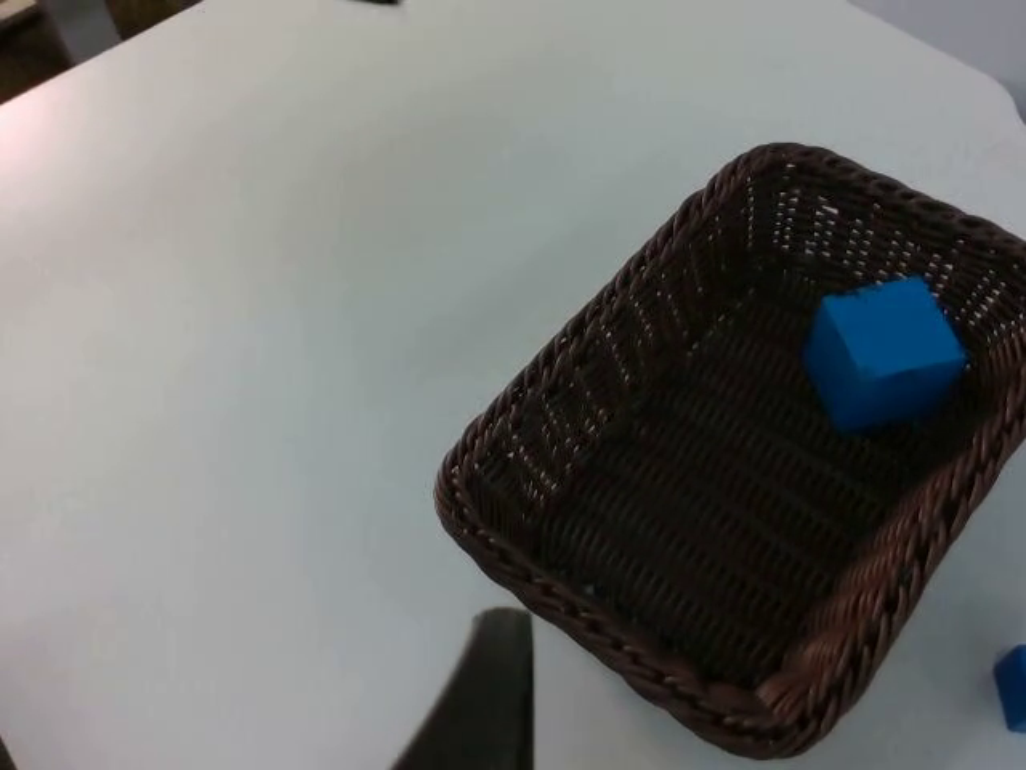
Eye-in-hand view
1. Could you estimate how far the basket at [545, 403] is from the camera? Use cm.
46.1cm
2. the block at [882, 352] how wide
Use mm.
71mm
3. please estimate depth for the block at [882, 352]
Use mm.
453mm
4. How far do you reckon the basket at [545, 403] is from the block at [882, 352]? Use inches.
6.2in
